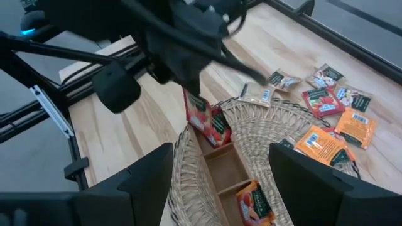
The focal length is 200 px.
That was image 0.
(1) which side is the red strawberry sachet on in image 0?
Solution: right
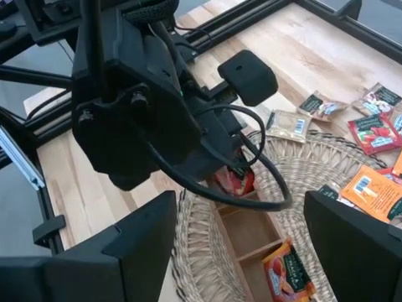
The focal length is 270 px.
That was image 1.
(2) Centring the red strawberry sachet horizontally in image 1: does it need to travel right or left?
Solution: left
